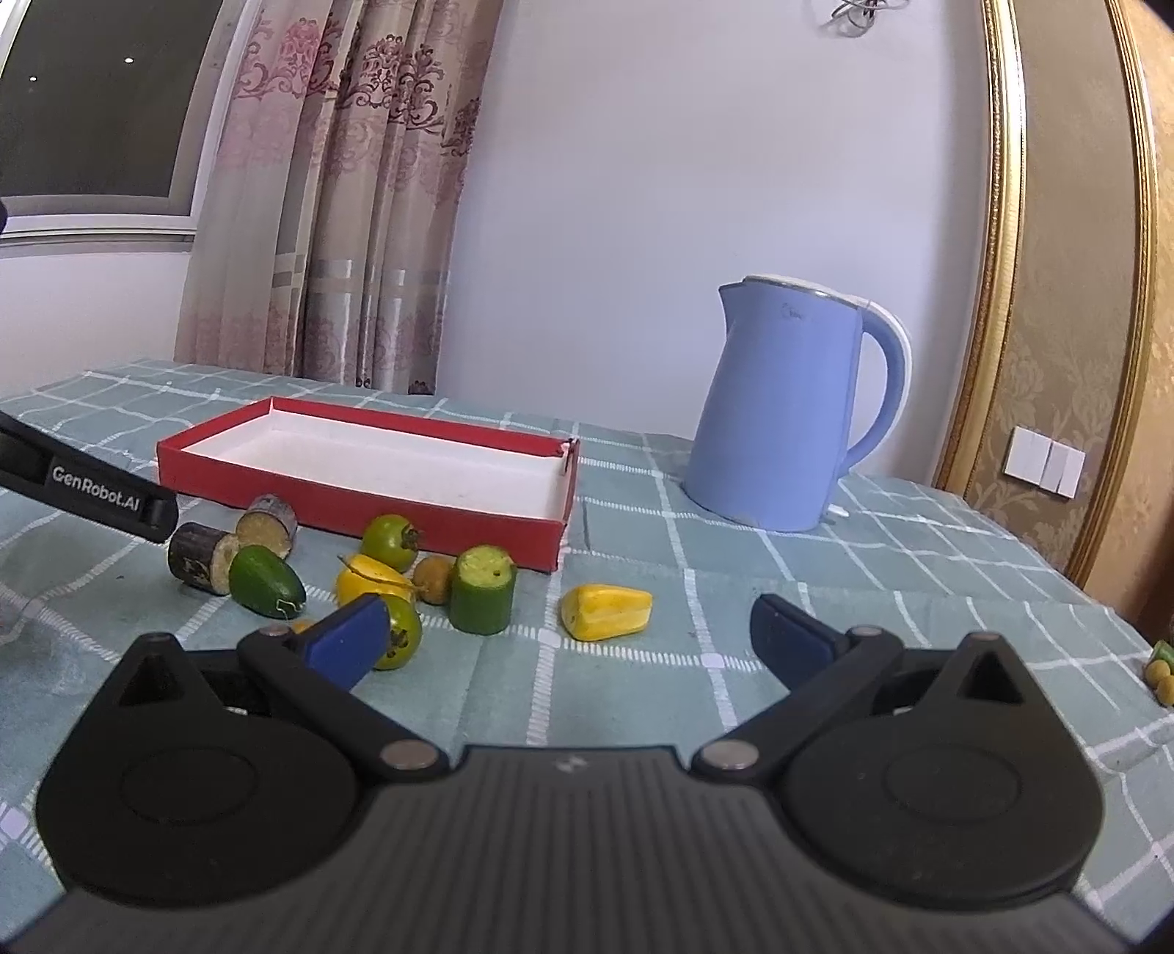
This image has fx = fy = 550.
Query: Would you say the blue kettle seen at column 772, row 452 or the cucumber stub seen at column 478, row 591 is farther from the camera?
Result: As for the blue kettle seen at column 772, row 452 and the cucumber stub seen at column 478, row 591, the farther away is the blue kettle.
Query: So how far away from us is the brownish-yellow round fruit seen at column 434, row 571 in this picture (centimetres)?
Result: The brownish-yellow round fruit seen at column 434, row 571 sits 28.6 centimetres from the camera.
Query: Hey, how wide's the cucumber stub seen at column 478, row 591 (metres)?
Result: To fit around the cucumber stub seen at column 478, row 591, the fingers should spread 0.032 metres.
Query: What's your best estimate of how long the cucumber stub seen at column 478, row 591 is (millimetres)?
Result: Judging from the image, the cucumber stub seen at column 478, row 591 is about 47 millimetres long.
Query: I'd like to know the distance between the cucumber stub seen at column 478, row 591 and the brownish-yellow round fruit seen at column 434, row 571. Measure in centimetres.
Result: Measured point to point, the cucumber stub seen at column 478, row 591 and the brownish-yellow round fruit seen at column 434, row 571 are 3.7 centimetres apart.
